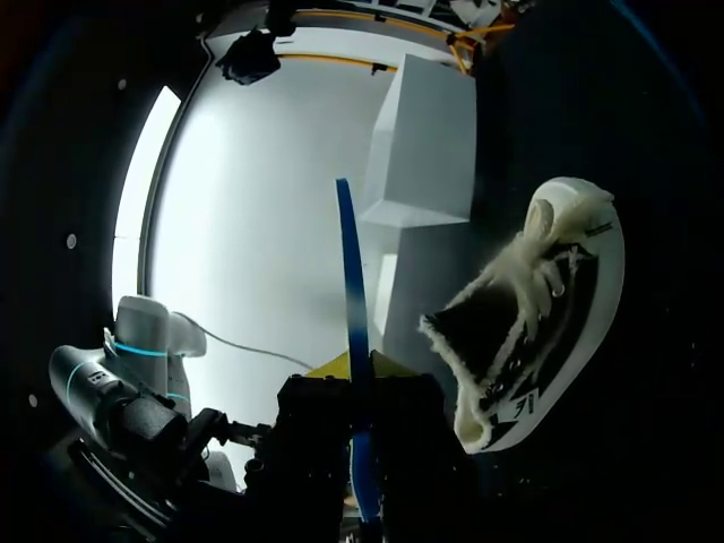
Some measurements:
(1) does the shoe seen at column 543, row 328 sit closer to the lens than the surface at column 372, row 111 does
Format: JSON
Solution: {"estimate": true}
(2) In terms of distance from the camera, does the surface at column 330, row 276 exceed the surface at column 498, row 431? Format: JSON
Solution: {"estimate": true}
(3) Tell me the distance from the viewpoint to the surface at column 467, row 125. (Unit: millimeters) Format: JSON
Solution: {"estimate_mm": 316}
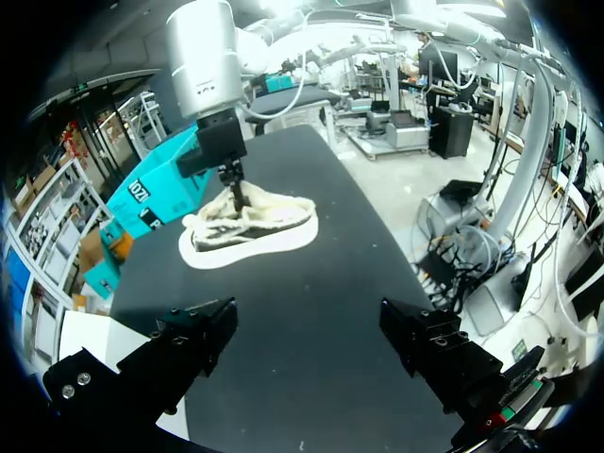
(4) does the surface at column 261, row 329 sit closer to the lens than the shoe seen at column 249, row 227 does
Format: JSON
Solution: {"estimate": true}
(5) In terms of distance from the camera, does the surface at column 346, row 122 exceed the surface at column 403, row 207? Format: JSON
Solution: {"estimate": true}
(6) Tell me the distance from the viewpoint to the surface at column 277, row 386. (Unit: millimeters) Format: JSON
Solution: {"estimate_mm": 186}
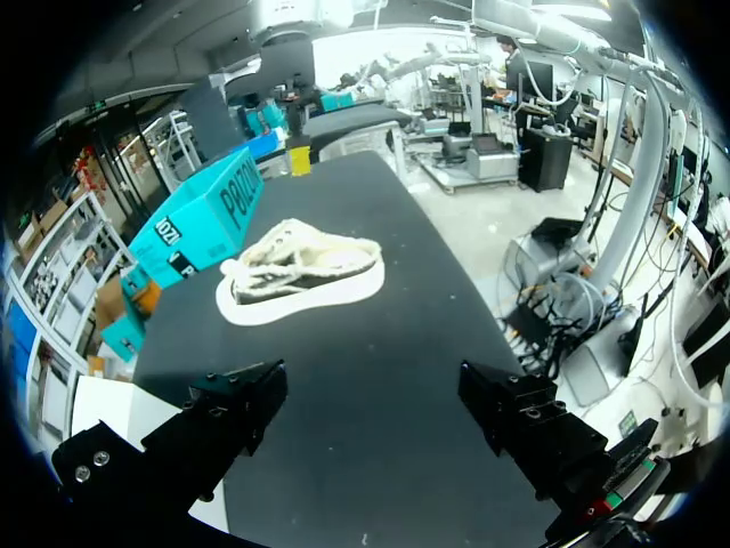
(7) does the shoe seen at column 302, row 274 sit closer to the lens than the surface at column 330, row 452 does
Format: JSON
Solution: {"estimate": false}
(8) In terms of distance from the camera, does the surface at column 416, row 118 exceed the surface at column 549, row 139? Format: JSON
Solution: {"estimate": true}
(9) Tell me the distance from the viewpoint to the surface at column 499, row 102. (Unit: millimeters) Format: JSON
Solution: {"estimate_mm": 1569}
